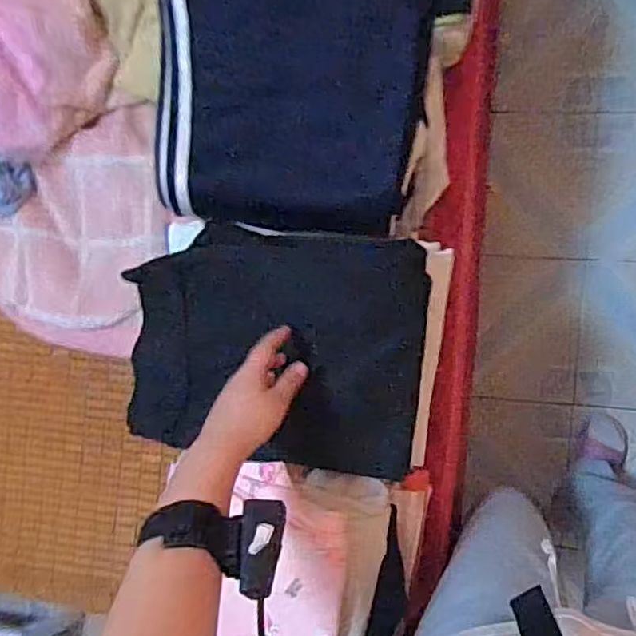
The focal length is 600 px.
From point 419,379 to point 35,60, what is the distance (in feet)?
2.183

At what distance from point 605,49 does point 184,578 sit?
4.212ft

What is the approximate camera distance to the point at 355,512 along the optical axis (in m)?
0.585

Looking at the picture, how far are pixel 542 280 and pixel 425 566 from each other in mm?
716

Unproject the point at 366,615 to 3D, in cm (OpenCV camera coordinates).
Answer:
(5.4, 31.5, 61.3)

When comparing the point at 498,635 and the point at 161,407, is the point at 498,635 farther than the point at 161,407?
No

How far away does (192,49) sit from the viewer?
66.7 centimetres

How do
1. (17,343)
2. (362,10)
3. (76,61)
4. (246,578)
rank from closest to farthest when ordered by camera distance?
(246,578)
(362,10)
(76,61)
(17,343)

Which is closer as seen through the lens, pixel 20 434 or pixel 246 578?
pixel 246 578

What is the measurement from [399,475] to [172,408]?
0.822ft

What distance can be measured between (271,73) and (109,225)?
409mm

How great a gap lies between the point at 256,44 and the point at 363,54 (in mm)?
107

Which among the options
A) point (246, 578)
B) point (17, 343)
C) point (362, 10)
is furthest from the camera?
point (17, 343)

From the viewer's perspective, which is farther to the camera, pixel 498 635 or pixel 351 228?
pixel 351 228

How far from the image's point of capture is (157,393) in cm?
67.7

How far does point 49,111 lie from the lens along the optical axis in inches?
36.05

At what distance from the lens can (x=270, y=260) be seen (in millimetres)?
661

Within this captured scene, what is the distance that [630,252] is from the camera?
1152 millimetres

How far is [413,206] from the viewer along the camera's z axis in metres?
0.738

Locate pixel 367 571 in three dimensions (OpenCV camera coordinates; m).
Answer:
(0.054, 0.261, 0.599)

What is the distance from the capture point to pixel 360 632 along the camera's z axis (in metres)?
0.612

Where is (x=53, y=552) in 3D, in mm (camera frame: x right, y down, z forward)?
(-396, 369, 1005)

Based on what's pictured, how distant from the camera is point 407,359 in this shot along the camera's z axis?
63.4 cm
